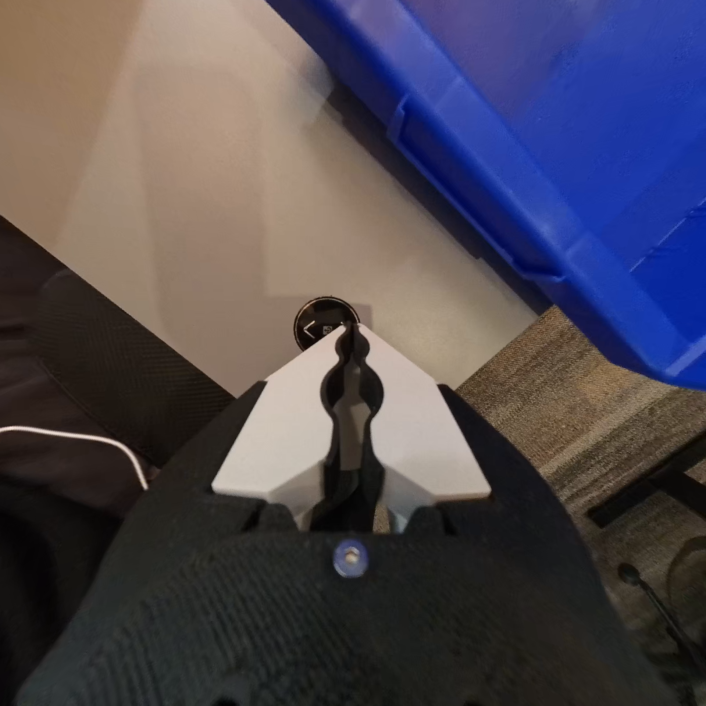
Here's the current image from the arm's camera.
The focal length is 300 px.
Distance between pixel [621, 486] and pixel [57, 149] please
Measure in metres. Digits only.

1.556

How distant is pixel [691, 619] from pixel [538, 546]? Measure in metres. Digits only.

2.244

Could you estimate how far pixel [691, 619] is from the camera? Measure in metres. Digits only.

1.313

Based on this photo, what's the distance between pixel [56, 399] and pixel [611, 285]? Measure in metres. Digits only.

0.304

